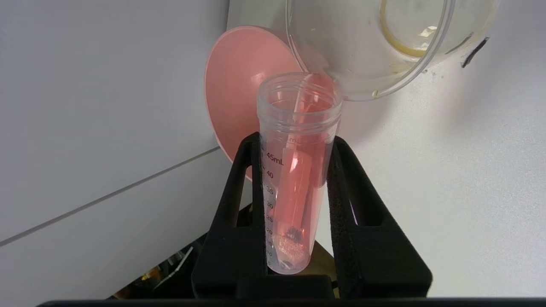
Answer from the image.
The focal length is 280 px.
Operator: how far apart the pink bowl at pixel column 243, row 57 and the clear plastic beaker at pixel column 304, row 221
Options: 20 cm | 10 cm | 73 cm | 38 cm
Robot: 20 cm
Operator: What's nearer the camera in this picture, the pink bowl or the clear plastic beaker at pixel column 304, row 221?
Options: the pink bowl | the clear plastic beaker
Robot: the clear plastic beaker
